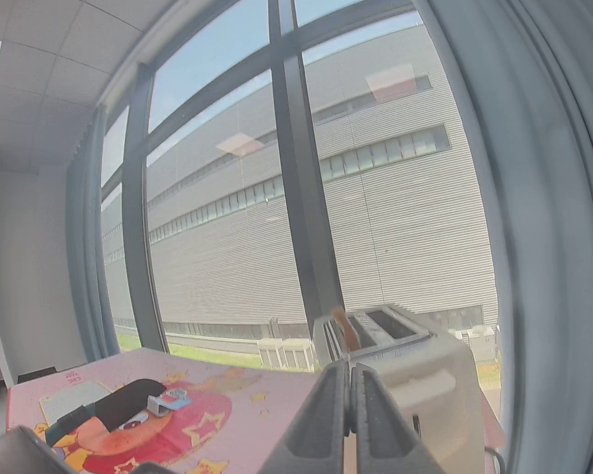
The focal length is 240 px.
the bread @ (351, 337) range from camera (cm) = 22
Distance (the bread @ (351, 337), the point at (409, 236)) (cm) = 56
the toaster @ (426, 386) or the point at (409, 236) farther away = point at (409, 236)
the point at (141, 287) observed depth (cm) = 159
proximity winner the point at (462, 275) vs the point at (288, 293) = point at (462, 275)
